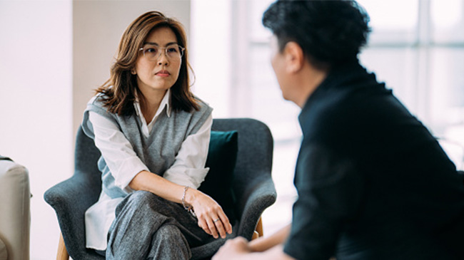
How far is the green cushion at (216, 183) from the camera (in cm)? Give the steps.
Opposite edges: (233, 130), (232, 225)
True size ≈ 29.3 cm
Size in pixels = √((233 - 232)² + (225 - 130)²) = 95 px
Focal length ≈ 930 px
Depth = focal length × true size / size in pixels = 930 × 29.3 / 95 = 286.8 cm
